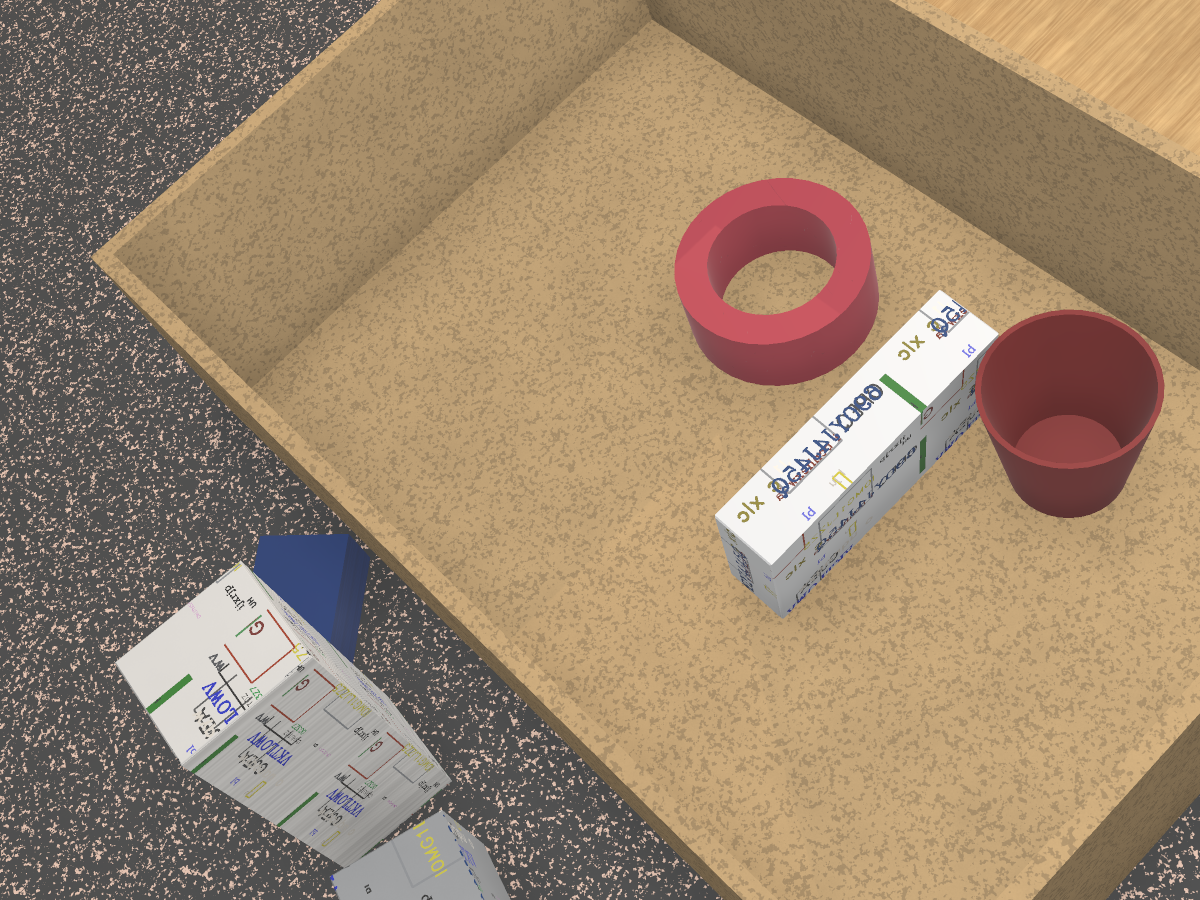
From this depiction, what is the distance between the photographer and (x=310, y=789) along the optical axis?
2.667ft

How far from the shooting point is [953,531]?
0.899 metres

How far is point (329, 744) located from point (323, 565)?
17.4cm

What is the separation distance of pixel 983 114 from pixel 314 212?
1.326 feet

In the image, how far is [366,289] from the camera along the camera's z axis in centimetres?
107.6

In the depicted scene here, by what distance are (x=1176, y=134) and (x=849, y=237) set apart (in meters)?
1.085

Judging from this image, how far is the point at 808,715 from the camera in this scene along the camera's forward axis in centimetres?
87.1

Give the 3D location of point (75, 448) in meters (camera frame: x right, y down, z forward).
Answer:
(-0.345, -0.001, 1.078)

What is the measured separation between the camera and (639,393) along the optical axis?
98.8 centimetres

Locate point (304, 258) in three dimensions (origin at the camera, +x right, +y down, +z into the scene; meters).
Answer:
(-0.185, -0.120, 1.025)

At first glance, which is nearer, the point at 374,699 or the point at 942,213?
the point at 374,699

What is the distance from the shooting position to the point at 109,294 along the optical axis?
1132 millimetres

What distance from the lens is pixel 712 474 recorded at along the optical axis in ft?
3.119

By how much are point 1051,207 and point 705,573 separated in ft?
0.911

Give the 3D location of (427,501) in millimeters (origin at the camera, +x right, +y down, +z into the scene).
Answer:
(-104, 31, 989)

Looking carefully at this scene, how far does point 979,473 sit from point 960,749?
159mm

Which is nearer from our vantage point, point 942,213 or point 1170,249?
point 1170,249

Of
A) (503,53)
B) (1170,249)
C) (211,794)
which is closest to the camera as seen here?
(1170,249)

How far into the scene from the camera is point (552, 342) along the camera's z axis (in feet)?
3.348

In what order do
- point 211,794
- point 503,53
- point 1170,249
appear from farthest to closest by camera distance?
point 503,53 → point 211,794 → point 1170,249

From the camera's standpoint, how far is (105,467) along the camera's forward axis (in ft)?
3.492

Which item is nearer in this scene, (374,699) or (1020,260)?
(374,699)

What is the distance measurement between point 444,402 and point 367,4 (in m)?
0.356
